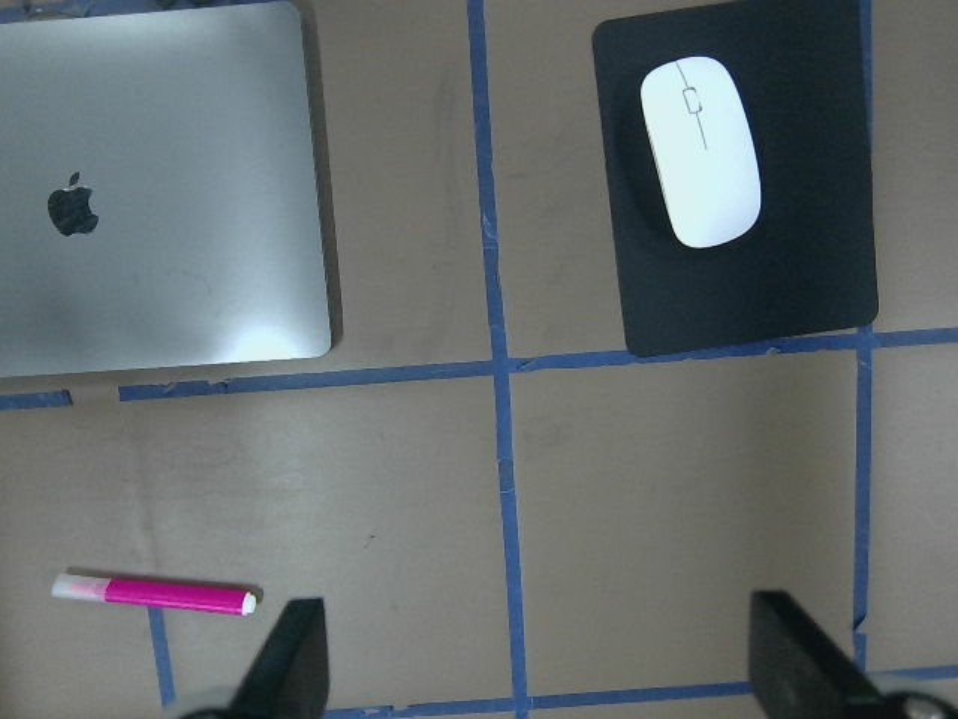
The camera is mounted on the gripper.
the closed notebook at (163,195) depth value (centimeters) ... 43
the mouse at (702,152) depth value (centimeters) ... 41
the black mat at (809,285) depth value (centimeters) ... 45
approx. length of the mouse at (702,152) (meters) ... 0.11
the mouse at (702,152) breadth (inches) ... 2
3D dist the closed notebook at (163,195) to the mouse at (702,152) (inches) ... 13
